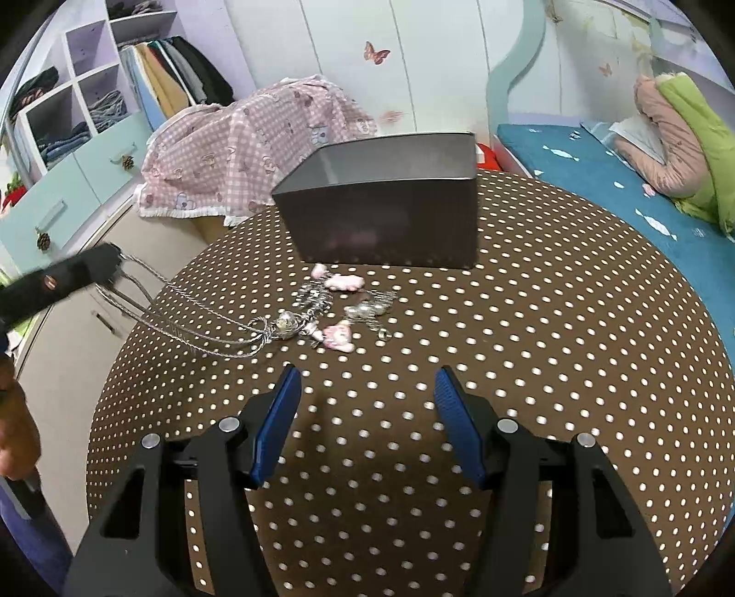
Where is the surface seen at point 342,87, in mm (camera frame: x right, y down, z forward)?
(-119, -1025, 1089)

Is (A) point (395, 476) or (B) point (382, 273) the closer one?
(A) point (395, 476)

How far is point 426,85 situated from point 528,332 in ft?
4.532

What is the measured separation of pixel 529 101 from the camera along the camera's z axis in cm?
97.0

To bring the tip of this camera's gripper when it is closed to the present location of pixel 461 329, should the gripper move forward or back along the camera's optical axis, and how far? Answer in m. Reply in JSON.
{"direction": "forward", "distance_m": 0.028}

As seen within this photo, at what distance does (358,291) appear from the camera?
0.196 m

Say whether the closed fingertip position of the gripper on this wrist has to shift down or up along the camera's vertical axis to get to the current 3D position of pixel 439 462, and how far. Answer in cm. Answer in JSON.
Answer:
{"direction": "down", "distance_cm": 3.8}

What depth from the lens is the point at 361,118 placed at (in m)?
1.020

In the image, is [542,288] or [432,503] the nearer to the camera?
[432,503]

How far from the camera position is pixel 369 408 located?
0.458ft

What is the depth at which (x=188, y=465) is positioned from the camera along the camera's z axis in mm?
58

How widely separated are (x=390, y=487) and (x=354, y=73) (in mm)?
1481

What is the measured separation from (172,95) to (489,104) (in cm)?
140.3

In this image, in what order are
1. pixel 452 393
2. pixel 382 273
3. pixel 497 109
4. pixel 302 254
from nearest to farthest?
pixel 452 393 < pixel 382 273 < pixel 302 254 < pixel 497 109

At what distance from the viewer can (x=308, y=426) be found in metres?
0.140

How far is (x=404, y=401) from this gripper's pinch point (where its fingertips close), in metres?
0.025

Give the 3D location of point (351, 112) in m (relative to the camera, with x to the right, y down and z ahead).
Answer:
(-0.063, -0.762, 0.974)

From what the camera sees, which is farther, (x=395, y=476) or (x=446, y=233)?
(x=446, y=233)

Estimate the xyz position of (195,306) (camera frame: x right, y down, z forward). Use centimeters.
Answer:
(-16.5, 0.6, 23.8)

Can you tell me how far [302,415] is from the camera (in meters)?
0.145

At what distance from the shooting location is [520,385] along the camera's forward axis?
0.126m

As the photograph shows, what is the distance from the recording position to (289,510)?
109mm

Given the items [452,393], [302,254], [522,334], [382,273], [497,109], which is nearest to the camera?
[452,393]

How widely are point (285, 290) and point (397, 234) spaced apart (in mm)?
98

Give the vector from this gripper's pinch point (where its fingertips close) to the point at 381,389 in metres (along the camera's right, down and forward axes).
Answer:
(0.007, 0.011, 0.016)

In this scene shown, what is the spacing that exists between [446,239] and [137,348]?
12.13 inches

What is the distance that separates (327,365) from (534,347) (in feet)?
0.394
